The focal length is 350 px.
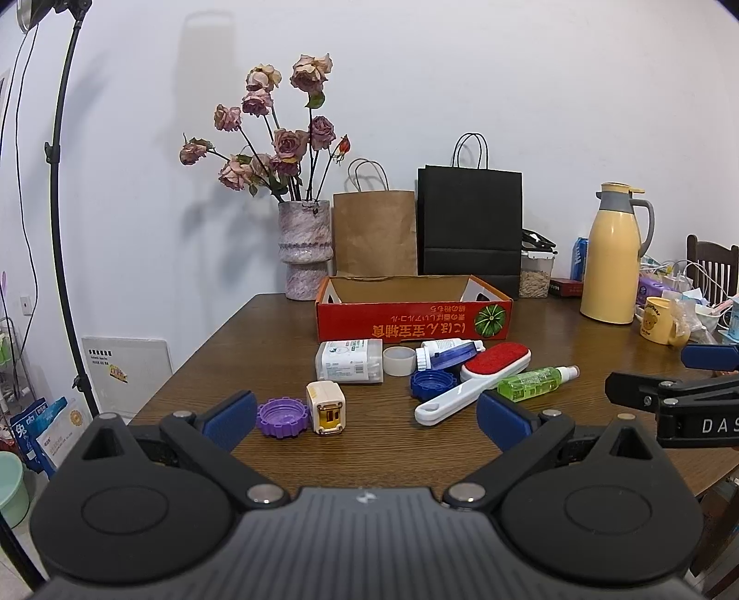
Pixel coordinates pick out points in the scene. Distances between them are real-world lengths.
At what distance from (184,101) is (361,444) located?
3.330ft

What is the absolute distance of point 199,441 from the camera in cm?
7.7

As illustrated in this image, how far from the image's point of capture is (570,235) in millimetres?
901

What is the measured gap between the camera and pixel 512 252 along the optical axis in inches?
31.19

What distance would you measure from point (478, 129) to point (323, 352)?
76.0cm

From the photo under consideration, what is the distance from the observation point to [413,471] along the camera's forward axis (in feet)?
0.900

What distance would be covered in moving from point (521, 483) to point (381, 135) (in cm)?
90.6

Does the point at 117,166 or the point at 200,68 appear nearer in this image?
the point at 200,68

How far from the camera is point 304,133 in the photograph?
0.644m

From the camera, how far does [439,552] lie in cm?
4.4

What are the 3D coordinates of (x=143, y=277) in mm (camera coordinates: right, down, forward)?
(-701, -96, 912)

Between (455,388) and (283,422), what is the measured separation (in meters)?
0.191

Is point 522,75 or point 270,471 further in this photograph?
point 522,75

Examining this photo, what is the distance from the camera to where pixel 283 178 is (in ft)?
2.395

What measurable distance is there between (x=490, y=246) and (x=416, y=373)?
503 mm

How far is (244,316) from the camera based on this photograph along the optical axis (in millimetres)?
704

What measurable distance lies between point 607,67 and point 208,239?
4.667 ft

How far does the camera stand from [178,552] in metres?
0.038

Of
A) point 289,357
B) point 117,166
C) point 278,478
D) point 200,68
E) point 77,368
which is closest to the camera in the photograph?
point 278,478

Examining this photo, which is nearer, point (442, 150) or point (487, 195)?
point (487, 195)

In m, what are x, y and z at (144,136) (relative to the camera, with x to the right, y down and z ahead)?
(-0.678, -0.521, 0.789)

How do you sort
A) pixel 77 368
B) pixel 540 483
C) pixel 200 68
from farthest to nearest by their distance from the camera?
1. pixel 200 68
2. pixel 77 368
3. pixel 540 483

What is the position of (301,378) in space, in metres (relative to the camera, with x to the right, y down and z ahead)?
(-0.087, 0.093, 0.444)
